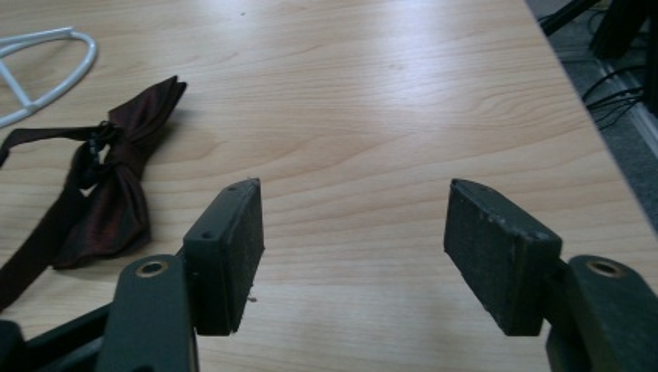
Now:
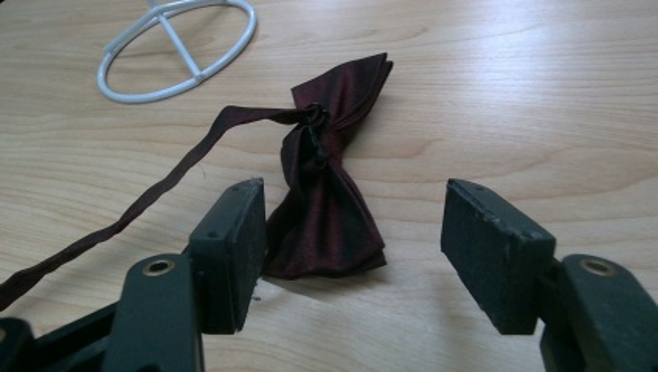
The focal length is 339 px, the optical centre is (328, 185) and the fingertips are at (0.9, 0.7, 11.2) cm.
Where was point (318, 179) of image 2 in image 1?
[107, 182]
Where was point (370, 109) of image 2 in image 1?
[164, 122]
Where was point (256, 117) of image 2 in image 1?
[42, 136]
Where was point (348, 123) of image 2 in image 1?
[141, 135]
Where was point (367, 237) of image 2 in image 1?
[135, 224]
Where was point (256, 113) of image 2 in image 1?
[42, 133]
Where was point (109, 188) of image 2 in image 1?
out of view
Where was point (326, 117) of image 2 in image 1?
[118, 131]
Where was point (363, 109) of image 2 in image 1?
[156, 123]
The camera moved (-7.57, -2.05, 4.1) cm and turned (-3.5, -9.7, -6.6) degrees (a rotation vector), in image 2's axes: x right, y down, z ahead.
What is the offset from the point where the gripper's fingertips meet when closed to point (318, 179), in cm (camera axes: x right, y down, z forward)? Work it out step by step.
Match in image 1: (107, 182)
Lens distortion: small
With the camera's turn undone = (107, 182) rotated by (3.5, 9.7, 6.6) degrees = (183, 142)
Parallax in x = 183 - 318 = -135 px
Pixels from centre = 183 - 328 = -145 px
Depth = (focal length * move right - pixels from centre * move ahead) / parallax = (339 * (-7.57) - (-145) * 4.1) / (-135) = (-2566.23 - (-594.5)) / (-135) = -1971.73 / (-135) = 14.6 cm
Right of the camera = (x - centre x) * depth / focal length = (318 - 328) * 14.6 / 339 = -0.4 cm
Down from the camera = (y - centre y) * depth / focal length = (179 - 185) * 14.6 / 339 = -0.3 cm
From the fingertips = (right, down, depth) - fingertips = (-0.4, -0.3, 14.6) - (0.9, 0.7, 11.2) = (-1.3, -1.0, 3.4) cm
Between the fingers? no
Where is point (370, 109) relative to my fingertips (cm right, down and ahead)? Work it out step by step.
Match in image 1: (164, 122)
Lens distortion: small
With the camera's turn undone = (164, 122) rotated by (3.5, 9.7, 6.6) degrees = (237, 90)
Parallax in x = 237 - 370 = -133 px
Pixels from centre = 237 - 328 = -91 px
Depth = (focal length * move right - pixels from centre * move ahead) / parallax = (339 * (-7.57) - (-91) * 4.1) / (-133) = (-2566.23 - (-373.1)) / (-133) = -2193.13 / (-133) = 16.5 cm
Right of the camera = (x - centre x) * depth / focal length = (370 - 328) * 16.5 / 339 = 2.0 cm
Down from the camera = (y - centre y) * depth / focal length = (109 - 185) * 16.5 / 339 = -3.7 cm
From the fingertips = (right, down, depth) - fingertips = (2.0, -3.7, 16.5) - (0.9, 0.7, 11.2) = (1.1, -4.4, 5.3) cm
Between the fingers? no
